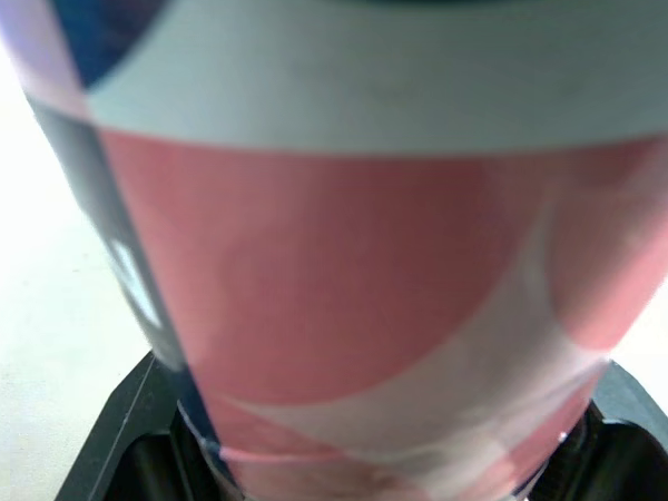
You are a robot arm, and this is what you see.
Q1. The spot at pixel [610, 472] is how far from the camera? Roughly is fine.
A1. 6 cm.

Q2. Report the depth value at the spot at pixel [200, 101]. Roughly is fine.
A2. 4 cm.

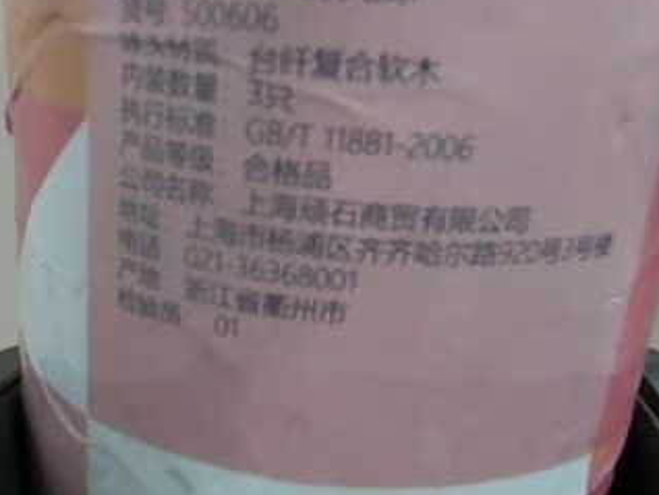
Q3. The printed label seen at [371, 206] is how far from the camera? Roughly is fine.
A3. 6 cm.

Q4. Report the depth value at the spot at pixel [119, 5]. Roughly is fine.
A4. 5 cm.

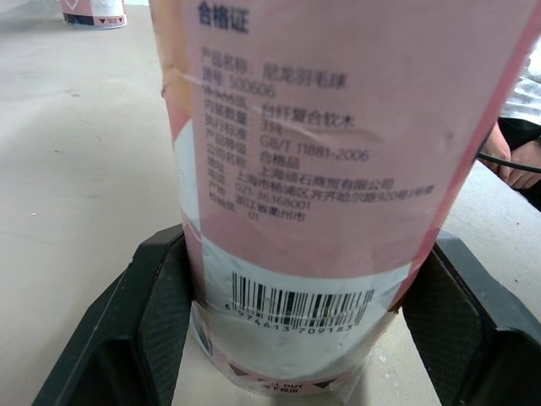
Q5. The printed label seen at [296, 144] is how far from the camera? Roughly is fine.
A5. 5 cm.

Q6. Report the depth value at the spot at pixel [224, 309]. Roughly is fine.
A6. 7 cm.

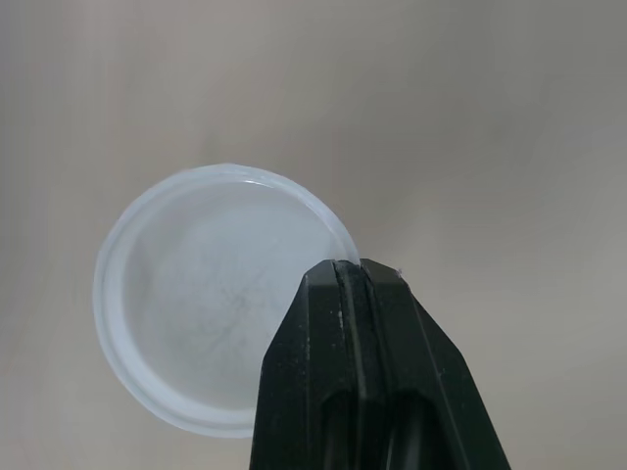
Q7. The lid seen at [211, 299] is how far from the camera? Roughly is fine.
A7. 11 cm.

Q8. Report the depth value at the spot at pixel [112, 42]. Roughly is fine.
A8. 12 cm.

